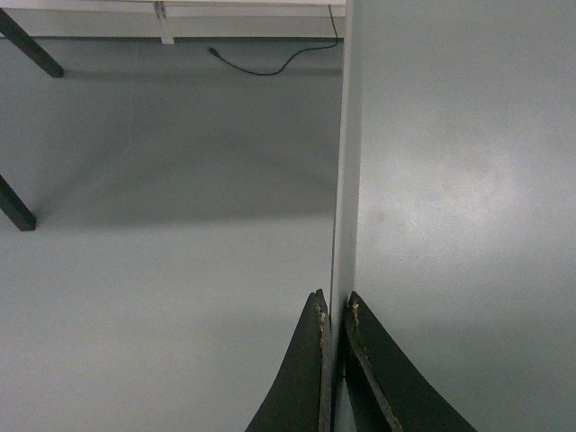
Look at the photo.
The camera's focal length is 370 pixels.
For point x=435, y=331 versus point x=383, y=67, the deeper object is point x=383, y=67.
For point x=360, y=30 versus point x=63, y=183, the deeper object is point x=63, y=183.
Point x=524, y=184 has a depth from the camera of 12 centimeters.
